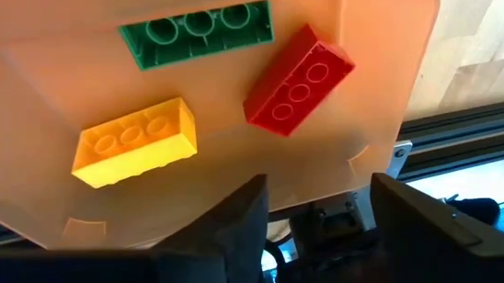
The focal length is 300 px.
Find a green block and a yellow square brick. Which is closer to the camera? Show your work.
Green block: pixel (195, 41), depth ≈ 13.8 cm
Yellow square brick: pixel (146, 139), depth ≈ 15.9 cm
Compare the depths: 13.8 < 15.9
Answer: green block
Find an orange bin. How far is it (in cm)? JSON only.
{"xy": [73, 83], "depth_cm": 15.3}
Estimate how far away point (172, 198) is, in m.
0.194
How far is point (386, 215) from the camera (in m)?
0.095
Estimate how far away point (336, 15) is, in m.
0.166
